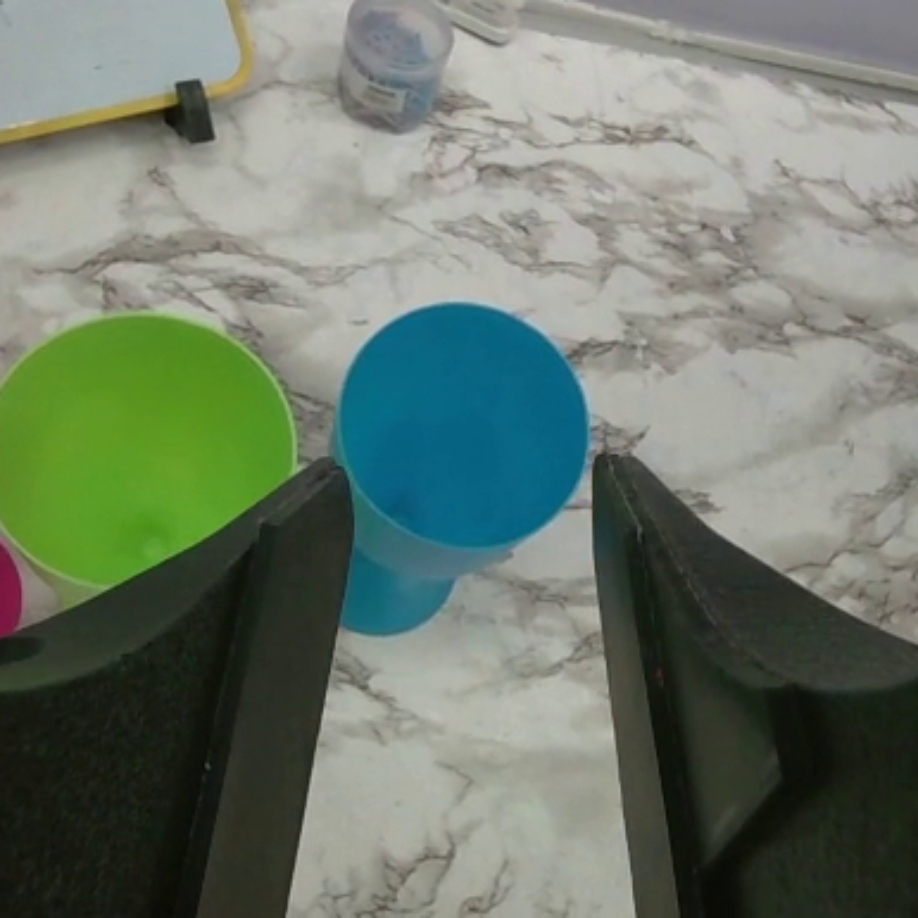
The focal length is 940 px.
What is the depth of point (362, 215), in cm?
51.1
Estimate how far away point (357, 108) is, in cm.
53.0
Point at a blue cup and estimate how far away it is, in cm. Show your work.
Pixel: (462, 436)
Edges: (453, 303), (469, 571)
Apparent span = √((469 − 453)² + (571 − 303)²) = 268 px
Real span ≈ 8.8 cm
Distance = focal length × real span ÷ apparent span = 940 × 8.8 ÷ 268 = 30.9 cm
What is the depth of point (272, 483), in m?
0.285
